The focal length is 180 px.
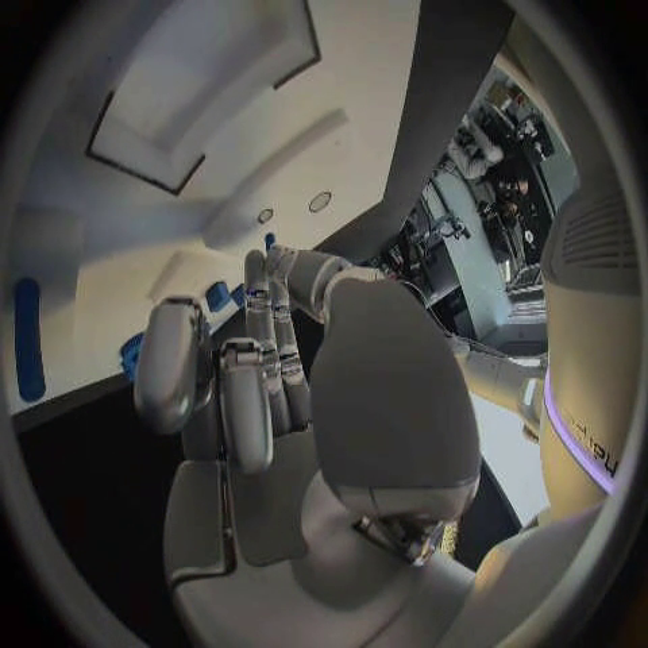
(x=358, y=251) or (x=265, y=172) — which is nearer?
(x=265, y=172)

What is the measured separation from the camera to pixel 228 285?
18.0 centimetres

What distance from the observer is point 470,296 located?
2.335 meters

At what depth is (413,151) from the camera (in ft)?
0.495

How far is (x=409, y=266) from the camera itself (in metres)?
0.550

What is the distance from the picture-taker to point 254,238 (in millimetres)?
140

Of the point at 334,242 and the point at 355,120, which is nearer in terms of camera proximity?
the point at 355,120

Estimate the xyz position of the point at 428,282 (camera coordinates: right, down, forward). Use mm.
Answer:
(847, -242, 1259)

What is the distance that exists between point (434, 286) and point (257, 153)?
153.5cm

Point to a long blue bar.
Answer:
(27, 338)

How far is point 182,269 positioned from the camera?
114 mm

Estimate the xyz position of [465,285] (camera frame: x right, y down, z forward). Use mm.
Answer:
(2323, -463, 2346)

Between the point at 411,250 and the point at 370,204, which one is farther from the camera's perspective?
the point at 411,250

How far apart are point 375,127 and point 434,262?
150.6 centimetres

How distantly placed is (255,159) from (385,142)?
4.35 inches

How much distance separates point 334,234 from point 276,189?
0.510ft

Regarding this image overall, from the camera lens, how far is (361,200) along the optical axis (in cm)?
19.6

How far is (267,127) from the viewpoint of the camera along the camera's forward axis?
66 mm
